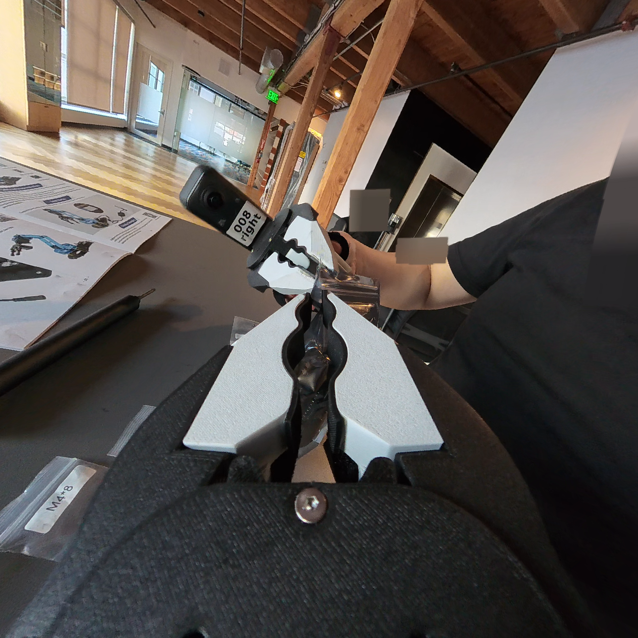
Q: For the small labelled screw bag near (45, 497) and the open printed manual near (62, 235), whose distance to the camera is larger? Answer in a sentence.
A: Between the small labelled screw bag near (45, 497) and the open printed manual near (62, 235), the more distant from the lens is the open printed manual.
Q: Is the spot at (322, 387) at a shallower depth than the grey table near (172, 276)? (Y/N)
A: Y.
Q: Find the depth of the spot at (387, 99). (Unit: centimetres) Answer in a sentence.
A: The estimated depth of the spot at (387, 99) from the camera is 462.1 cm.
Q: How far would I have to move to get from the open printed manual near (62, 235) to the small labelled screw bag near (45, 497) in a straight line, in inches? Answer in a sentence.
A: The straight-line distance between the open printed manual near (62, 235) and the small labelled screw bag near (45, 497) is 12.1 in.
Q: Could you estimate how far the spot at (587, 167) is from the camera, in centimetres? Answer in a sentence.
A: In this image, the depth of the spot at (587, 167) is roughly 179.3 cm.
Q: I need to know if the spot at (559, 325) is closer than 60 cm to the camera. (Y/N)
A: Y.
